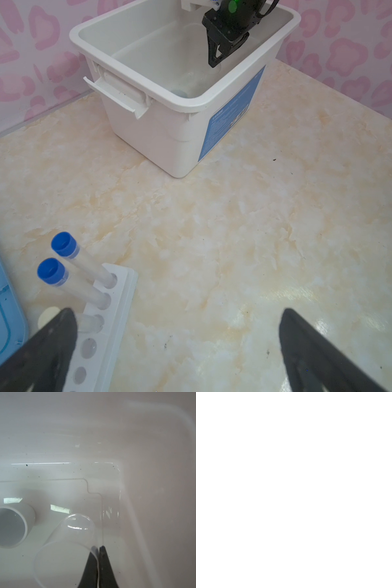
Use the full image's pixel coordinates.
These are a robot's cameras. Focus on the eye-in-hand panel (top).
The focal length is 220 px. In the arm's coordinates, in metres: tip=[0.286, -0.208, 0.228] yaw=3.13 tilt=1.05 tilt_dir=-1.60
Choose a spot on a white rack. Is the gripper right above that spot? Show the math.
White rack: pixel (120, 291)
Going straight down, the gripper lands at: (165, 341)
Offset right in the image ~ -0.055 m
Offset up in the image ~ 0.046 m
Image right, in the arm's axes = (cos(yaw), sin(yaw)) = (cos(3.13), sin(3.13)) = (-1.000, 0.012)
Image up, in the arm's axes = (-sin(yaw), cos(yaw)) = (-0.012, -1.000)
Move = offset right * image right + offset up * image up = -0.055 * (-1.000, 0.012) + 0.046 * (-0.012, -1.000) = (0.054, -0.047) m
New position = tip + move = (0.286, -0.208) + (0.054, -0.047) = (0.340, -0.255) m
Distance to move = sqrt(0.054**2 + (-0.047)**2) = 0.072 m
Lined up (within 0.02 m)? 0.072 >= 0.02, so no
